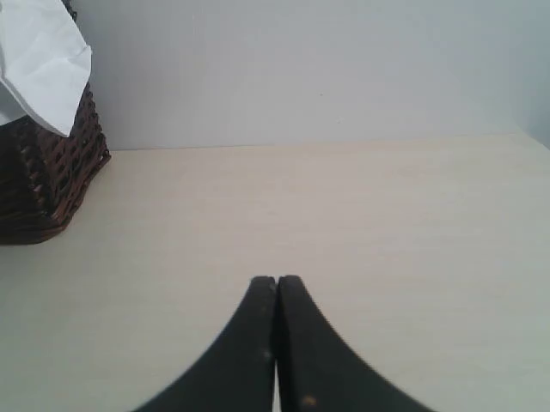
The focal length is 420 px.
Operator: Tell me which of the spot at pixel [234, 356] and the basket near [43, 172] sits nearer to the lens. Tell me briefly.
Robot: That's the spot at pixel [234, 356].
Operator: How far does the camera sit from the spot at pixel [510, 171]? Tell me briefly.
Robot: Depth: 59.6 centimeters.
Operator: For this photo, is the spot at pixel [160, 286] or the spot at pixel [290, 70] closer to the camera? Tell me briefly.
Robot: The nearer one is the spot at pixel [160, 286].
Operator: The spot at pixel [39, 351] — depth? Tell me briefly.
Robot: About 33.7 centimeters.
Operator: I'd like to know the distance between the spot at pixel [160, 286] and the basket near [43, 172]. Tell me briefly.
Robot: They're about 17.9 centimeters apart.
